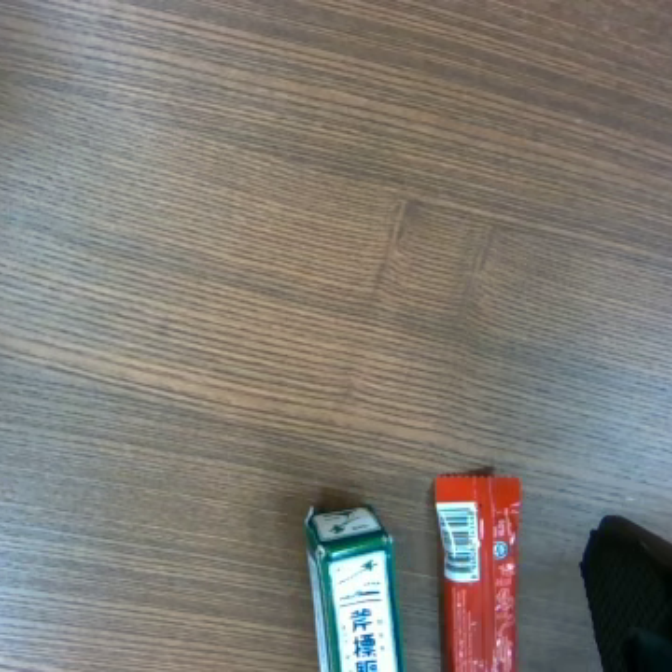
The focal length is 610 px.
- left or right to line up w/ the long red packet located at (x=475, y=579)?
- right
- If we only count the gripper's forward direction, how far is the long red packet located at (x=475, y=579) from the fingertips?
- 0.108 metres
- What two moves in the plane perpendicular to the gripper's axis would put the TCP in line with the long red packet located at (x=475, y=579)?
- right by 0.077 metres and down by 0.125 metres
